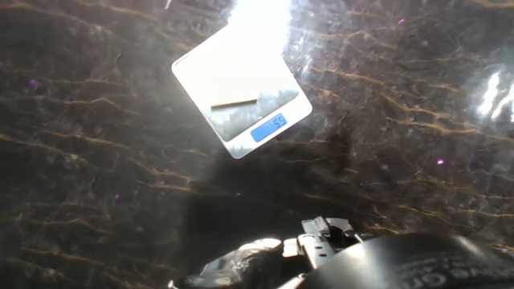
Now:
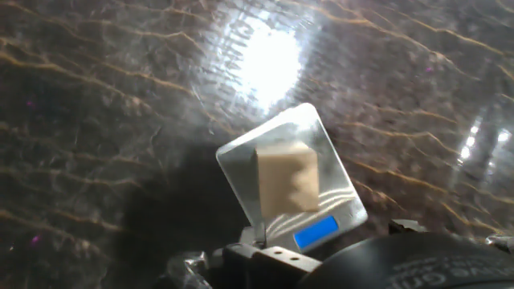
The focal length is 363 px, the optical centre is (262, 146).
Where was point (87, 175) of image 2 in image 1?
[66, 98]
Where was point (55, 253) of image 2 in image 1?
[49, 167]
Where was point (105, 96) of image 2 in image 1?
[71, 27]
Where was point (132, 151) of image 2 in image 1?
[100, 73]
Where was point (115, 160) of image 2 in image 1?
[87, 82]
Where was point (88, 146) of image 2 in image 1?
[63, 72]
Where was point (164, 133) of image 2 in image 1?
[126, 54]
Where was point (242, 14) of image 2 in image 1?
out of view
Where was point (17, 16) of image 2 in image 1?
out of view
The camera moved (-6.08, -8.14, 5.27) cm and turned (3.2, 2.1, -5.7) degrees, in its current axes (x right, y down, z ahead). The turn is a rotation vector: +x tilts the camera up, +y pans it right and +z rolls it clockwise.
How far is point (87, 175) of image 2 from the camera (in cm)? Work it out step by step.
In image 1: (66, 98)
Lens distortion: small
Without the rotation = (66, 98) rotated by (-3.2, -2.1, 5.7) degrees = (55, 98)
Parallax in y = 98 − 175 = -77 px
Pixels from centre = 98 − 146 = -48 px
Depth = (focal length × move down − pixels from centre × move ahead) ÷ parallax = (363 × (-8.14) − (-48) × 5.27) ÷ (-77) = (-2954.82 − (-252.96)) ÷ (-77) = -2701.86 ÷ (-77) = 35.1 cm
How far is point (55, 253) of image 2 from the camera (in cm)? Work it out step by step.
In image 1: (49, 167)
Lens distortion: small
Without the rotation = (49, 167) rotated by (-3.2, -2.1, 5.7) degrees = (28, 166)
Parallax in y = 166 − 253 = -87 px
Pixels from centre = 166 − 146 = 20 px
Depth = (focal length × move down − pixels from centre × move ahead) ÷ parallax = (363 × (-8.14) − 20 × 5.27) ÷ (-87) = (-2954.82 − 105.4) ÷ (-87) = -3060.22 ÷ (-87) = 35.2 cm
